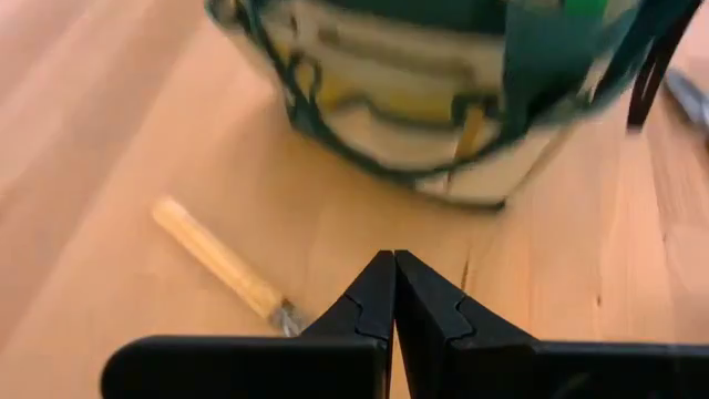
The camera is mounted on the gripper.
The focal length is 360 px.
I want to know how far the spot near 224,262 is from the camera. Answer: 0.215 metres.
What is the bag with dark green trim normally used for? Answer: Holding and carrying things
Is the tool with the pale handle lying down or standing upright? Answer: It is lying down on the surface.
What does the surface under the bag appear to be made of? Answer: It appears to be made of wood.
